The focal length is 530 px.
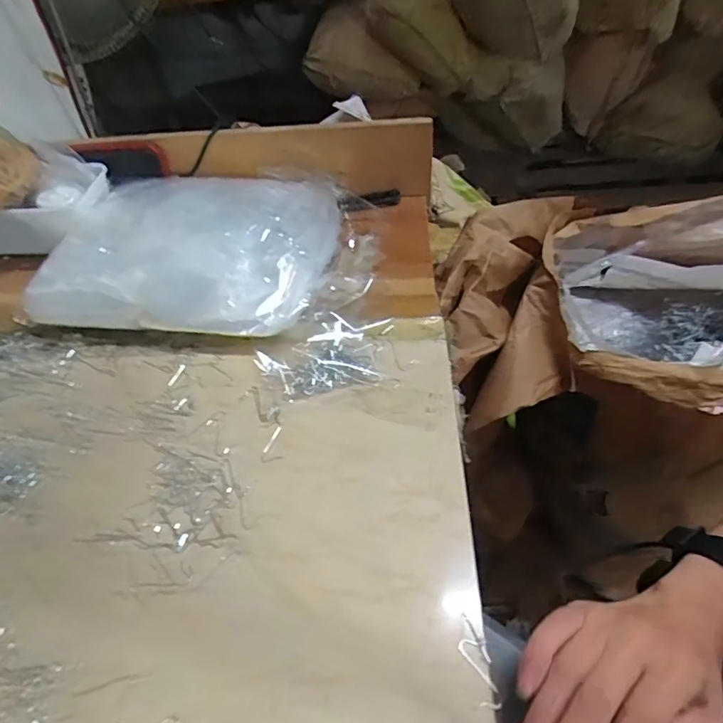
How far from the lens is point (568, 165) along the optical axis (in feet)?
5.468

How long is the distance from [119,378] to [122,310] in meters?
0.060

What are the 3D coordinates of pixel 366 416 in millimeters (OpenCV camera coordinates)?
(4, 43, 418)

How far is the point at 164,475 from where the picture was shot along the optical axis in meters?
0.390

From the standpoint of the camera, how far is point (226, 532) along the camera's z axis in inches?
14.11

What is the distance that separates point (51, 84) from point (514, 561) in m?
0.963

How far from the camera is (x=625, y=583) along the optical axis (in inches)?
33.81

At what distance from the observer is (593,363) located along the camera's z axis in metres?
0.542

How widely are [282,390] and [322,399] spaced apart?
34 millimetres

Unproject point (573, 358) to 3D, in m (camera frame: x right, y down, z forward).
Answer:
(0.220, -0.003, 0.550)

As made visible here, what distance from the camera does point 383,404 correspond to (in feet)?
1.391

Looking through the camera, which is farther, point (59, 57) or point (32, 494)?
point (59, 57)

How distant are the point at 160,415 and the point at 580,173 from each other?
168.9cm

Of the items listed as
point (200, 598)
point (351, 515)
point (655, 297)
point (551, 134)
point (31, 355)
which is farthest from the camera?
point (551, 134)

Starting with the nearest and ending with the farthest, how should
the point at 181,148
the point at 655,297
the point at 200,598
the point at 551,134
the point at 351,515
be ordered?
the point at 200,598
the point at 351,515
the point at 181,148
the point at 655,297
the point at 551,134

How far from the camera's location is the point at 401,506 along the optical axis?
365mm

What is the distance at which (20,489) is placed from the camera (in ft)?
1.262

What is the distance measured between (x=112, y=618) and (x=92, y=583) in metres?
0.028

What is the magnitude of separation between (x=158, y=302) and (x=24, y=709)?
29.8 centimetres

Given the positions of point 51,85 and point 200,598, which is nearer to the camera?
point 200,598

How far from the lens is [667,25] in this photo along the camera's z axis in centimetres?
133.4

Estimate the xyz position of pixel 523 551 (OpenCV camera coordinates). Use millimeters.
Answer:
(265, 310, 870)

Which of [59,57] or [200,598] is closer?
[200,598]
